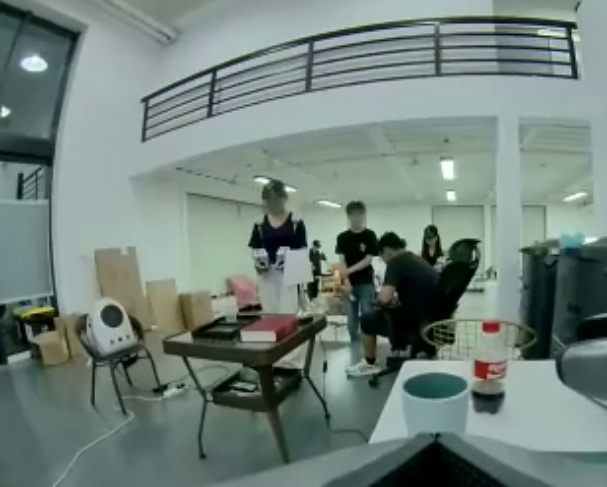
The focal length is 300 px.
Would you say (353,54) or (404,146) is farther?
(404,146)

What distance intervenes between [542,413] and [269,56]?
15.449 ft

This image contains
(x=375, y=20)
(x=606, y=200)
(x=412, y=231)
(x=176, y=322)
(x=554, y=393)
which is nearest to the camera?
(x=554, y=393)

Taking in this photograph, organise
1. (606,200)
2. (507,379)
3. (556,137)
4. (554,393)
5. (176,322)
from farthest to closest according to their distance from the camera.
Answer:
1. (176,322)
2. (556,137)
3. (606,200)
4. (507,379)
5. (554,393)

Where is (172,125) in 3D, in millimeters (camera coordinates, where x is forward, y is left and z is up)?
(4863, 2115, 1827)

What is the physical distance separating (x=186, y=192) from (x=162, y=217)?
2.480 ft

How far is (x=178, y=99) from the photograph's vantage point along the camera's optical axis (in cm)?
482.0

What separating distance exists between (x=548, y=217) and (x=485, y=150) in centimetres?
298.6

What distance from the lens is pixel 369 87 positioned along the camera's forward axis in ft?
10.196

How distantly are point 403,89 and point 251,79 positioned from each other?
215.6cm

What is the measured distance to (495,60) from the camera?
2.560 meters

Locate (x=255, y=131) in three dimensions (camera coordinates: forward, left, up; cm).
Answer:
(382.6, 63.1, 136.2)

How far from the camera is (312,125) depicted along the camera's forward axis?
134.52 inches

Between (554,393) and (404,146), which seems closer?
(554,393)

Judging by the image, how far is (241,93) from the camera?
4.164 meters

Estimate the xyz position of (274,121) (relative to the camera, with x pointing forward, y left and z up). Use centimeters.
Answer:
(368.6, 39.0, 144.5)

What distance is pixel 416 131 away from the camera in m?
3.453

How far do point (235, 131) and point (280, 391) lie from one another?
11.134ft

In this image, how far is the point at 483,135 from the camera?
335.0 cm

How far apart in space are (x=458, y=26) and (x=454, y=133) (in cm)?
130.8

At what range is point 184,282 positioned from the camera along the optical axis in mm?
6092

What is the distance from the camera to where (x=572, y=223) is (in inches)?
184.66

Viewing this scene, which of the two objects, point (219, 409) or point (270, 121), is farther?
point (270, 121)
